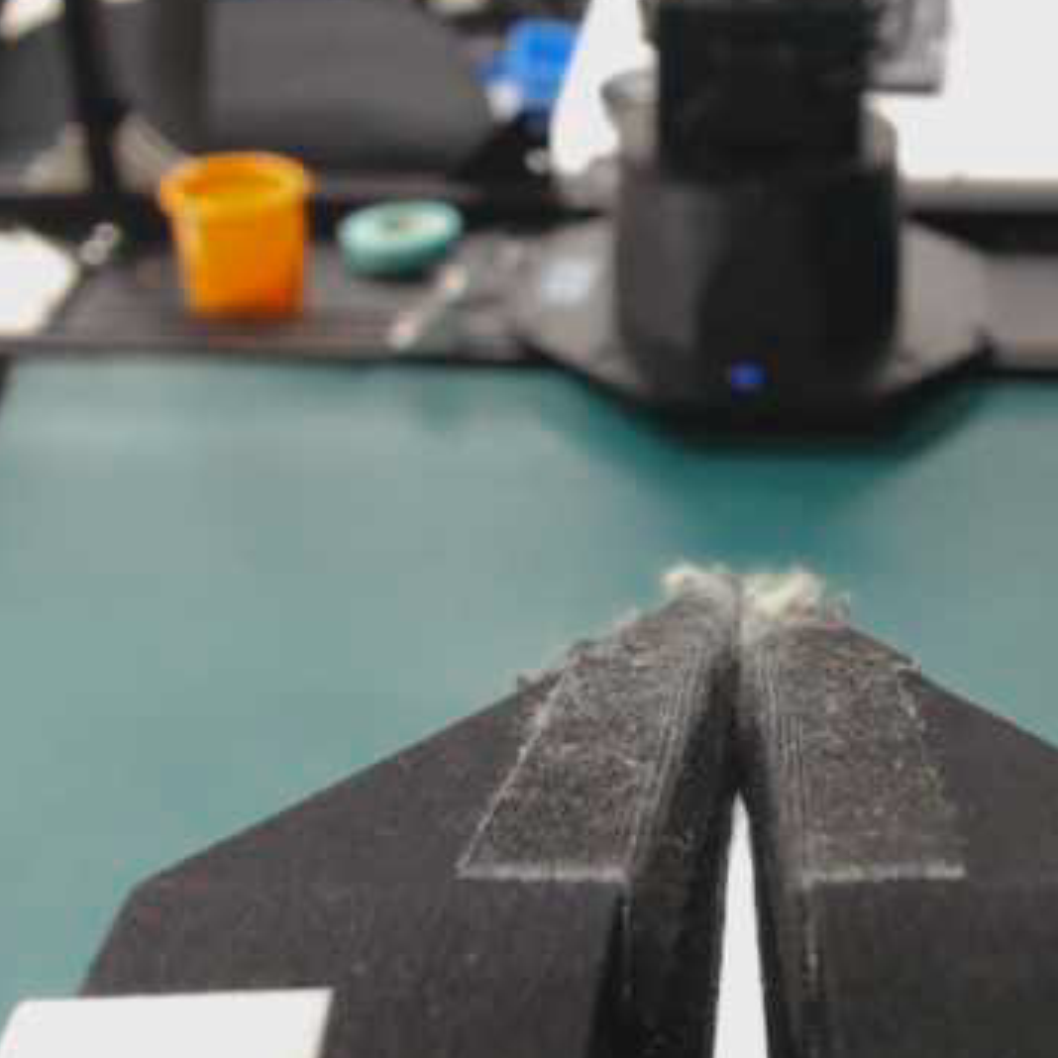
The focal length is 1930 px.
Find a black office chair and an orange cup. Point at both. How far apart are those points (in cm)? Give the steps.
Black office chair: at (277, 54), depth ≈ 193.2 cm
Orange cup: at (233, 230), depth ≈ 85.3 cm
Offset across the image ≈ 43.7 cm
Depth offset = 193.2 − 85.3 = 107.9 cm
Distance = √(offset across the image² + depth offset²) = √(43.7² + 107.9²) = 116.4 cm
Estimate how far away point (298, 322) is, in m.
0.866
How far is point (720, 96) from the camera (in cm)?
76.0
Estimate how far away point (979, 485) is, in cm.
75.3
